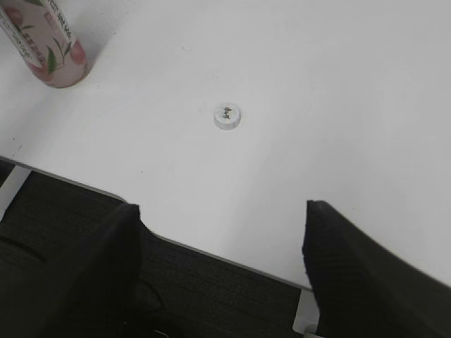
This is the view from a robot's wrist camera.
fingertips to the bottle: 33.8 cm.
